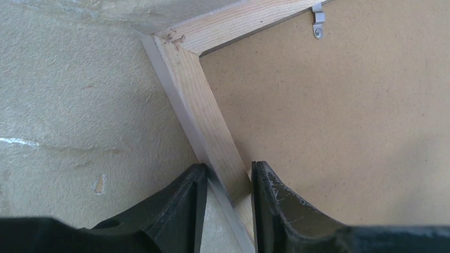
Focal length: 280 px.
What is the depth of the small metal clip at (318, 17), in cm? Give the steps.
True span: about 2.1 cm
Edge pixels: (317, 4), (320, 38)
Span in pixels = sqrt((320 - 317)^2 + (38 - 4)^2) = 34 px
Distance = focal length * true span / span in pixels = 280 * 2.1 / 34 = 17.3 cm
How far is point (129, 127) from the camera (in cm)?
13.4
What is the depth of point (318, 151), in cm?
19.0
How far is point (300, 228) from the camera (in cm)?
6.8
